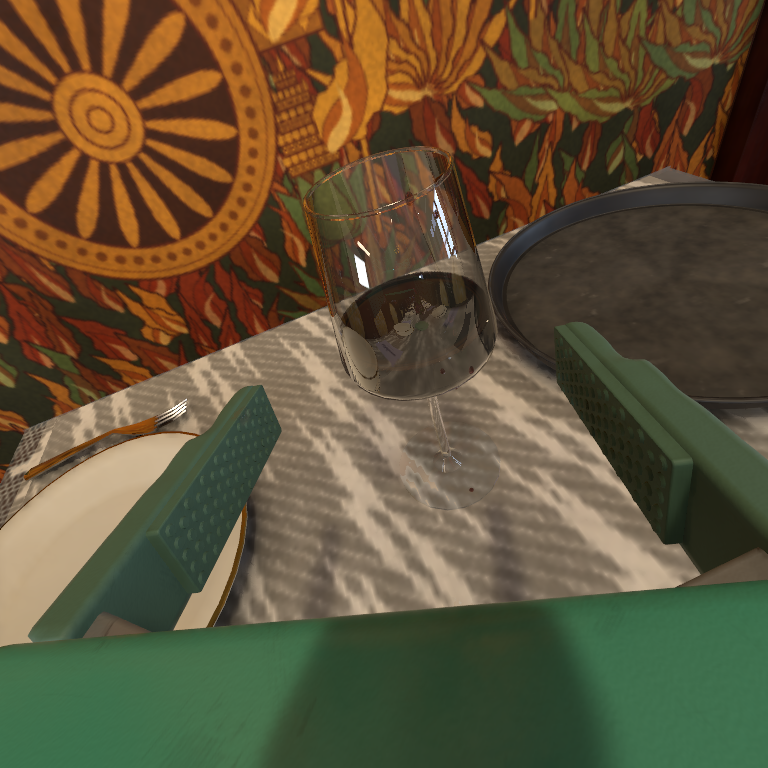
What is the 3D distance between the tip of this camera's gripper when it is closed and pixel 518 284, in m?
0.366

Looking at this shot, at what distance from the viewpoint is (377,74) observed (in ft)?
2.636

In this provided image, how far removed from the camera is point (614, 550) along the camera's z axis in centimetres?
25.7

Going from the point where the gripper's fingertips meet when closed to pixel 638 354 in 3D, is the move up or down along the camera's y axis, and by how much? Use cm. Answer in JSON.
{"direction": "up", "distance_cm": 2.6}

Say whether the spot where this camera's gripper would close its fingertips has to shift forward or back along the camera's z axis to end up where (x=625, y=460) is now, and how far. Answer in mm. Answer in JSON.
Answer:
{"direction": "back", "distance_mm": 55}

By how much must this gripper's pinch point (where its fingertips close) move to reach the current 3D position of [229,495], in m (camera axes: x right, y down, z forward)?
(-0.053, 0.033, -0.029)

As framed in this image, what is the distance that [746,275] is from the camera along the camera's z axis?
382mm

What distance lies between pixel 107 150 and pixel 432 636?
998 mm

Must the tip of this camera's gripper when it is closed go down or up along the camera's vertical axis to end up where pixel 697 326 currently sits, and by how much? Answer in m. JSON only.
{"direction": "up", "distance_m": 0.051}

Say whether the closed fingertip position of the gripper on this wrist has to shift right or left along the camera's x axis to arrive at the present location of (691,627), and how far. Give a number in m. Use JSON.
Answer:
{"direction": "right", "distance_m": 0.021}

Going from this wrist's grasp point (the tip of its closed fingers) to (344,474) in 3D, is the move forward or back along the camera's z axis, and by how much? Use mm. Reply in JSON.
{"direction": "forward", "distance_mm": 203}

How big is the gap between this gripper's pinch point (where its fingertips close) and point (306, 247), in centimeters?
92.2

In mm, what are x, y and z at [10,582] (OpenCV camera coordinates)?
(-322, 171, 346)

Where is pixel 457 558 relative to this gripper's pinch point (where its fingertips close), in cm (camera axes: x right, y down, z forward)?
(4.3, 12.1, 13.2)

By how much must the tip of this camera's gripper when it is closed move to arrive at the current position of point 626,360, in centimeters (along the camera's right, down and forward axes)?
(5.4, -0.6, -4.4)

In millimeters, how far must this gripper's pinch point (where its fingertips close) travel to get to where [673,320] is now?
344

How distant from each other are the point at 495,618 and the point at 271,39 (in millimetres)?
963

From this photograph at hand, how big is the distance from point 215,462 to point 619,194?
583 millimetres

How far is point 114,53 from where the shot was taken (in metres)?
0.675

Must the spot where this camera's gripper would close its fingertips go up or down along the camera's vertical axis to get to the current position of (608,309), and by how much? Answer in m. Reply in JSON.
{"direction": "up", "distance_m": 0.074}
